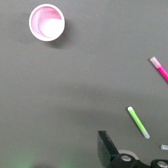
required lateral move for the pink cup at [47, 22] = left
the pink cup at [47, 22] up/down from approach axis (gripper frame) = 19.9 cm up
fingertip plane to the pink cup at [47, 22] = 37.2 cm
